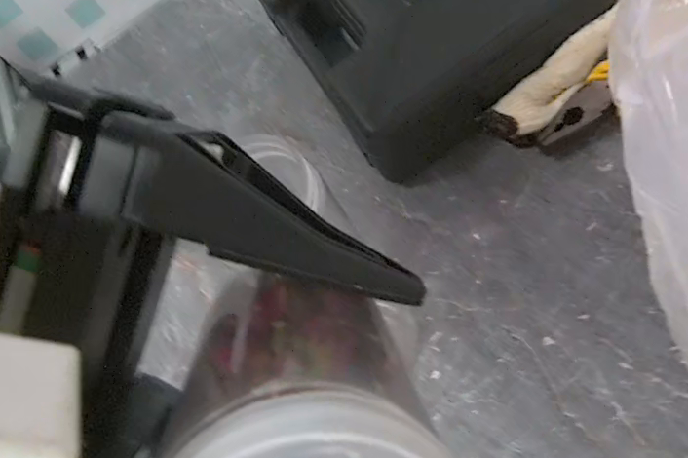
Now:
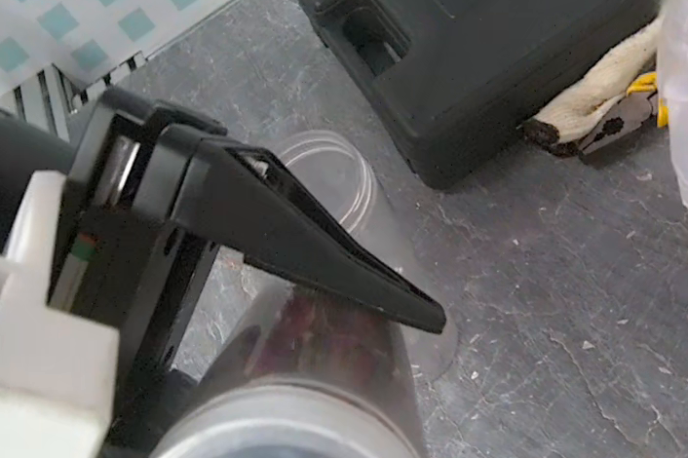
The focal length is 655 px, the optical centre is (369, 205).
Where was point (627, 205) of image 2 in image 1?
[587, 196]
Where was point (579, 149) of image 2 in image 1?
[539, 140]
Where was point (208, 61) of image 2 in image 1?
[160, 50]
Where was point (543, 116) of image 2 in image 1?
[502, 107]
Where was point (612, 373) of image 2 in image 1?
[573, 370]
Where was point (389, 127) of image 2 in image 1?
[345, 120]
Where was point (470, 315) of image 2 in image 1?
[431, 312]
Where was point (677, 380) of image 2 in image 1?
[638, 375]
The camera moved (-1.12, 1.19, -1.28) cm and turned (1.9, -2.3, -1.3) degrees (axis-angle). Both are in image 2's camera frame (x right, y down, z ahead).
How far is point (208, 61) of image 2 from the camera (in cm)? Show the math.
In image 1: (160, 50)
Lens distortion: small, but non-square pixels can throw off triangulation
Estimated depth ≈ 62.2 cm
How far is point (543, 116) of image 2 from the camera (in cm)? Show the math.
In image 1: (502, 107)
Lens distortion: small
Without the rotation = (502, 107) rotated by (-1.9, 2.3, 1.3) degrees = (531, 132)
Shift in y = 132 - 116 = 16 px
Pixels from centre = 132 - 205 = -73 px
Depth = (focal length × move down - pixels from centre × move ahead) / shift = (655 × 1.19 - (-73) × (-1.28)) / 16 = (779.45 - 93.44) / 16 = 686.01 / 16 = 42.9 cm
